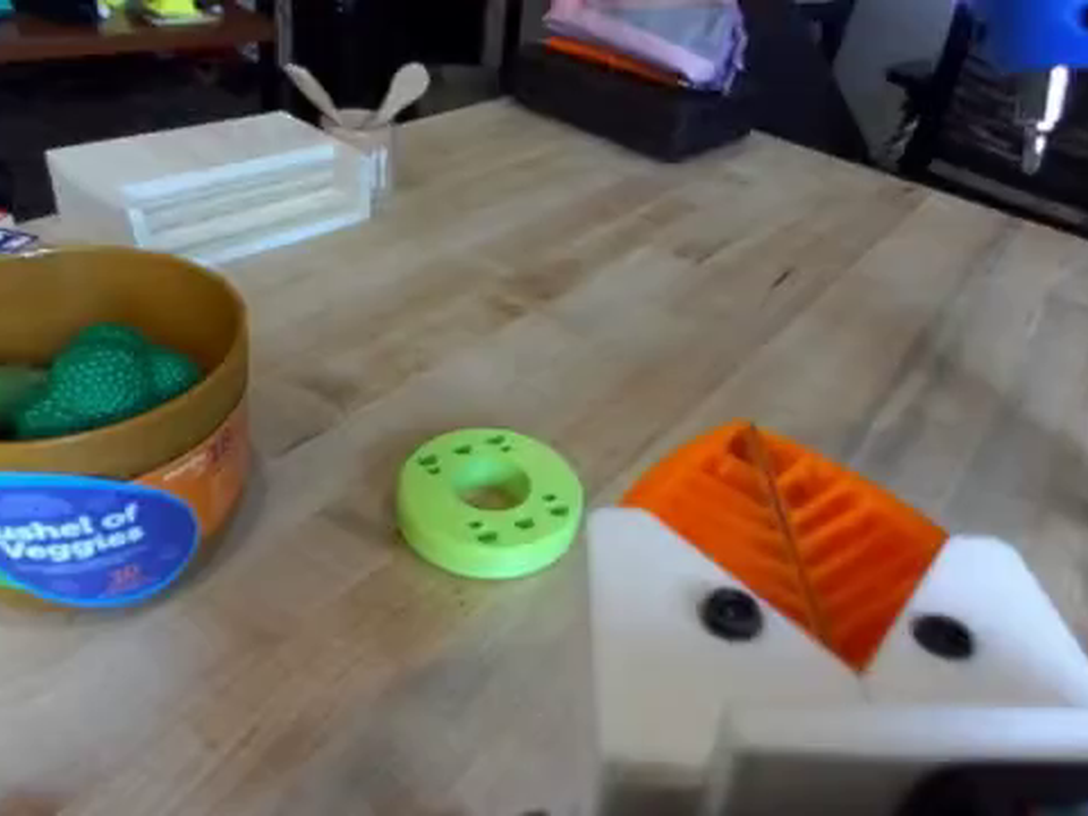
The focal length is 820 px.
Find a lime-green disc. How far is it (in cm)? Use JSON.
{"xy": [488, 499], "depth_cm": 40.5}
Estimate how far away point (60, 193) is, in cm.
56.6
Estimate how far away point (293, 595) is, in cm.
35.0
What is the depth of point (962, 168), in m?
1.749
